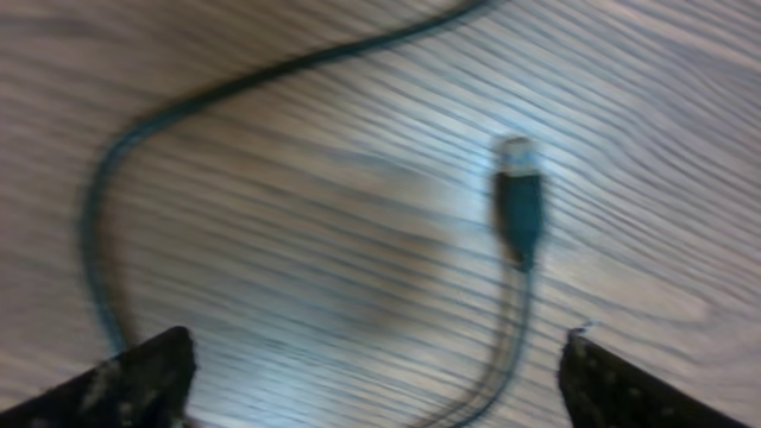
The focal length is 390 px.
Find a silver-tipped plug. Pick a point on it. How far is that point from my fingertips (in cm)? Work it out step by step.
Where the fingertips would meet: at (378, 351), depth ≈ 9.5 cm
Silver-tipped plug: at (519, 159), depth ≈ 14.6 cm
Ahead = object depth - fingertip depth = 14.6 - 9.5 = 5.1 cm
Right of the fingertips ≈ 5.3 cm
Down from the fingertips ≈ -5.5 cm
Distance = √(ahead² + right² + down²) = √(5.1² + 5.3² + (-5.5)²) = 9.2 cm
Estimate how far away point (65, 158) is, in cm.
13.3
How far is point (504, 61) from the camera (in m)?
0.138
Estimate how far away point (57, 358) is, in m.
0.148
